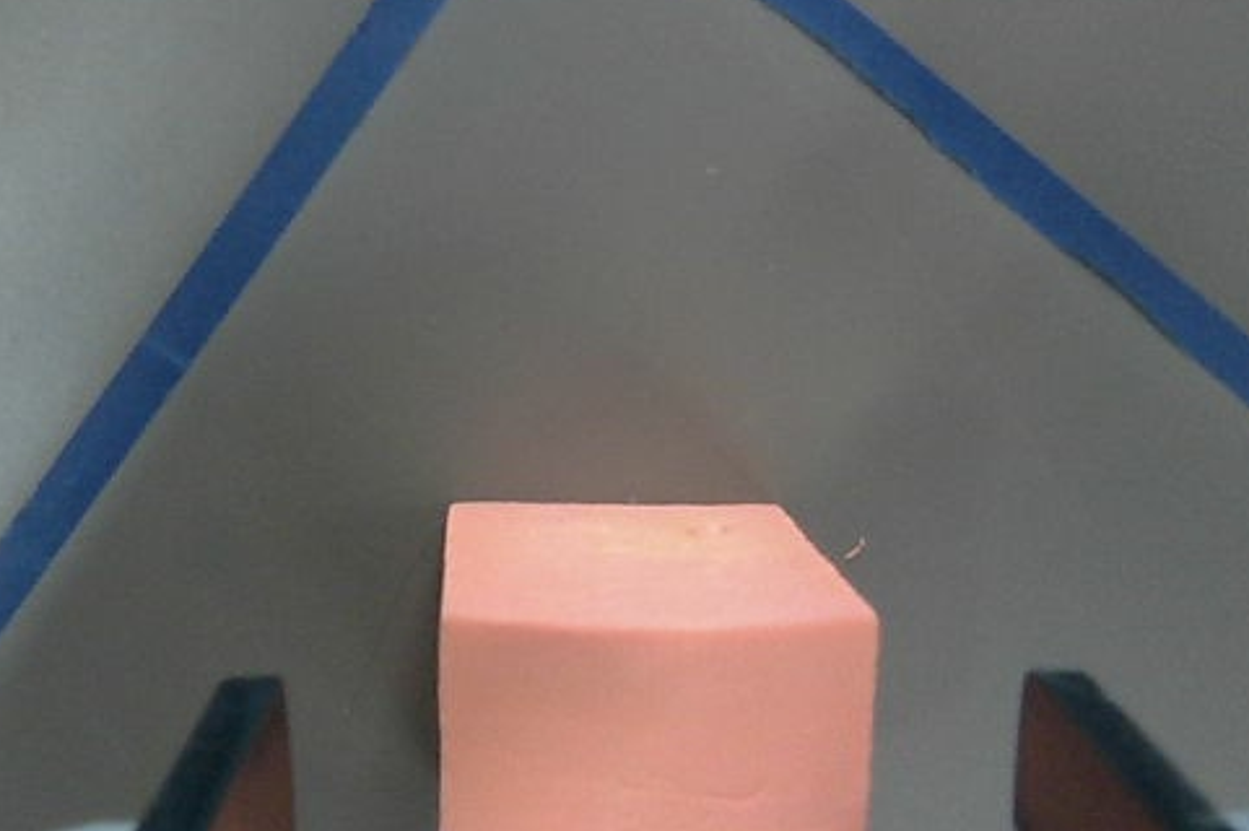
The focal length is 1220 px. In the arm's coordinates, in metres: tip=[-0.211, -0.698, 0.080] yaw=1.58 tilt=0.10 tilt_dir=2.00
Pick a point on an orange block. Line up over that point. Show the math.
Orange block: pixel (650, 782)
Going straight down, the gripper lands at: (634, 669)
Error right in the image: about 0.002 m
Error up in the image: about -0.017 m
Image right, in the arm's axes = (cos(yaw), sin(yaw)) = (cos(1.58), sin(1.58)) = (-0.009, 1.000)
Image up, in the arm's axes = (-sin(yaw), cos(yaw)) = (-1.000, -0.009)
Move = error right * image right + error up * image up = 0.002 * (-0.009, 1.000) + (-0.017) * (-1.000, -0.009) = (0.017, 0.002) m
Target = tip + move = (-0.211, -0.698) + (0.017, 0.002) = (-0.194, -0.696) m
Distance to move = sqrt(0.017^2 + 0.002^2) = 0.017 m
Lined up already (within 0.02 m)? 0.017 < 0.02, so yes
